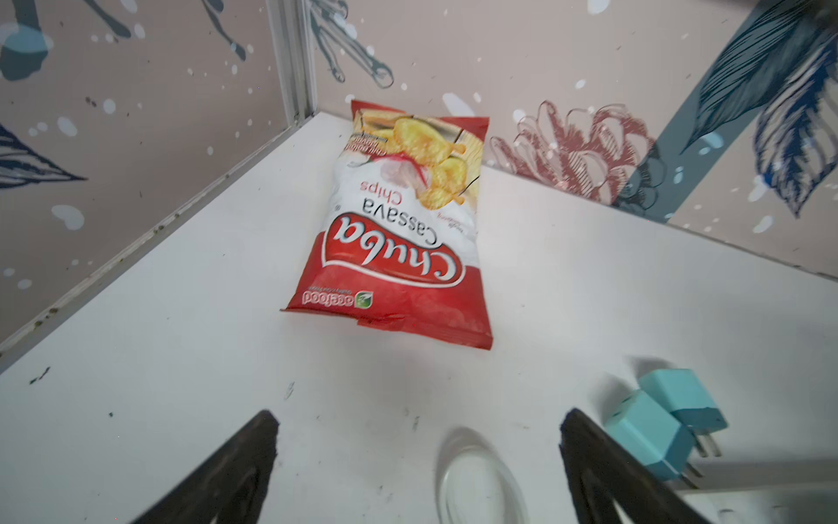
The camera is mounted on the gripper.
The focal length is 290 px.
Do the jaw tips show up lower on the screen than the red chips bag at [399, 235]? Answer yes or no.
yes
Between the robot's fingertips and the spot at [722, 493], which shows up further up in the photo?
the robot's fingertips
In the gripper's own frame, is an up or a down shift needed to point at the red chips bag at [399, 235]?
down
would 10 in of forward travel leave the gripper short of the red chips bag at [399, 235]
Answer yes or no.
no
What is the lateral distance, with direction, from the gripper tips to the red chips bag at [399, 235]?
left by 0.6 in
